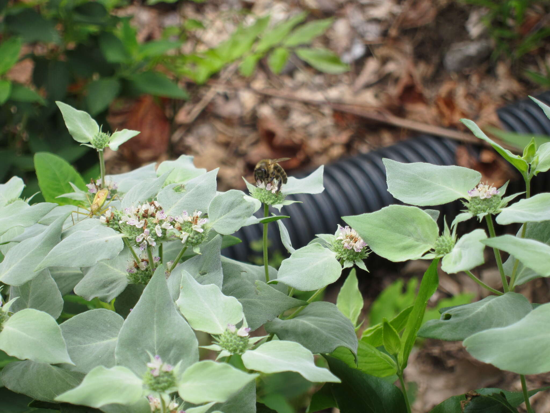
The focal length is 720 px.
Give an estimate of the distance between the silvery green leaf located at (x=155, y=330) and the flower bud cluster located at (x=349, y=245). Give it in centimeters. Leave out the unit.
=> 9.0
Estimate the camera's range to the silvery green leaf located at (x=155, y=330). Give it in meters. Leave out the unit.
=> 0.266
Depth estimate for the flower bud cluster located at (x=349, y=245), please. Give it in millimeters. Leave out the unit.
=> 305
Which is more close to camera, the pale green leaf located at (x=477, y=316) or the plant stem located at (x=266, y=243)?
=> pale green leaf
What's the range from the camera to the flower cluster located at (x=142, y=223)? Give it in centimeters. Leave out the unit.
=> 28.9
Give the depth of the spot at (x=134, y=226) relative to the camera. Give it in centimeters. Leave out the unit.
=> 29.3
